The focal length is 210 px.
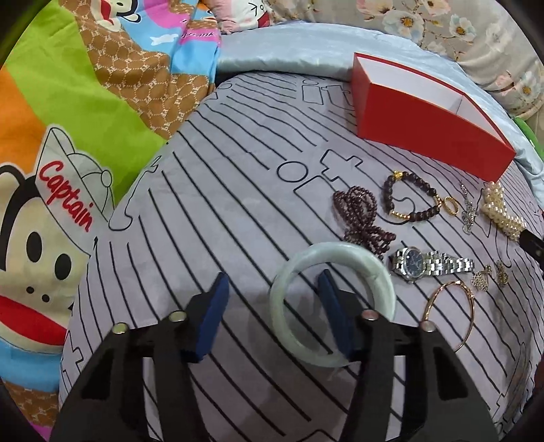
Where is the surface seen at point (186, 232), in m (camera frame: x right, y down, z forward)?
(-0.062, 0.008, 0.142)

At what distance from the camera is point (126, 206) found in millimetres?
158

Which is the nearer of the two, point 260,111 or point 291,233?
point 291,233

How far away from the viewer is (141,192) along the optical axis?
0.164 meters

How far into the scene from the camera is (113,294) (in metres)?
0.116

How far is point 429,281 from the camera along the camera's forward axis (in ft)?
0.381

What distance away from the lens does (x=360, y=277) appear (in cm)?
12.2

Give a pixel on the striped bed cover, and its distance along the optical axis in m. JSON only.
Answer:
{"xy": [211, 211], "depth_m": 0.151}

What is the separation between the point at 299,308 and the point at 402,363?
80 millimetres

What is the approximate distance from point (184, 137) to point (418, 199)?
0.806 ft

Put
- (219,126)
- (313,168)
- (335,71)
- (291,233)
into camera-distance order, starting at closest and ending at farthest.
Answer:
(291,233), (313,168), (219,126), (335,71)

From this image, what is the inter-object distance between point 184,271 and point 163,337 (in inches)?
2.74

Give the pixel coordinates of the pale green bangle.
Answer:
[279, 306]

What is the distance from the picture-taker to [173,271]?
0.416ft

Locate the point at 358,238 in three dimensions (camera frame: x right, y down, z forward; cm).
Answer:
(5.9, 1.2, 13.5)

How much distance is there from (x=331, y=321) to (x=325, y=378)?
40 mm

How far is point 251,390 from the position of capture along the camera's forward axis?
89mm

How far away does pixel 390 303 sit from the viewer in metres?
0.097

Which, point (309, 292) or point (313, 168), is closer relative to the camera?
point (309, 292)

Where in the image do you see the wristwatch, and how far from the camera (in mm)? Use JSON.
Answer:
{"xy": [430, 264], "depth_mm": 119}
